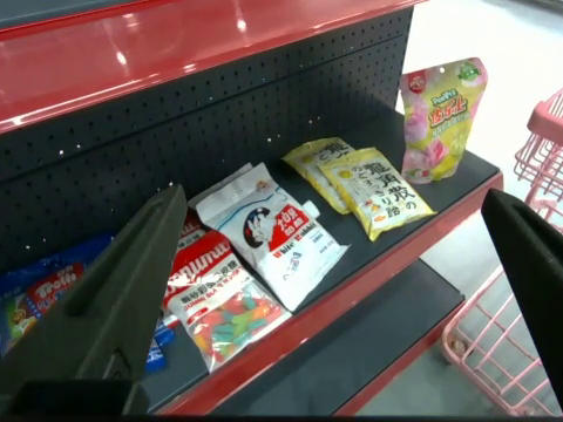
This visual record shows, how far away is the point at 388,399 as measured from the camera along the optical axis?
89.2 cm

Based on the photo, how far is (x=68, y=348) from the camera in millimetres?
73

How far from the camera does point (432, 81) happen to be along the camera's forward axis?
0.610m

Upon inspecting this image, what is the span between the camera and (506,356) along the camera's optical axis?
0.918m

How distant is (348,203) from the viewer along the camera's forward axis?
25.22 inches

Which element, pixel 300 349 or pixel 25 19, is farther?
pixel 300 349

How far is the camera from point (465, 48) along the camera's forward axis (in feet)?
7.792

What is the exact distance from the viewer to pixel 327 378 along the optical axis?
829 millimetres

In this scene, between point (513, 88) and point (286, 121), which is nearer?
point (286, 121)

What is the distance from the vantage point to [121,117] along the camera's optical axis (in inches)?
21.31

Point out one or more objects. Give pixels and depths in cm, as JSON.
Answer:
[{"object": "snack bags", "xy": [273, 235], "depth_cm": 56.9}]

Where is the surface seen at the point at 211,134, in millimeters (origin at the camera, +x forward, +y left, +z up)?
(638, 112, 125)

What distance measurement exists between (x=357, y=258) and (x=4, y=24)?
0.492 metres

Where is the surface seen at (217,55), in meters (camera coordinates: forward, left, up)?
(0.225, 0.036, 0.089)

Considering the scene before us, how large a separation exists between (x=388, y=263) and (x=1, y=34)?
21.04 inches

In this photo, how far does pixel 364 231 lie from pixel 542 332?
527 millimetres

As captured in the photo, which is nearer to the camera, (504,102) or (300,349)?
(300,349)

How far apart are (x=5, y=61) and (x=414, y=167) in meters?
0.610
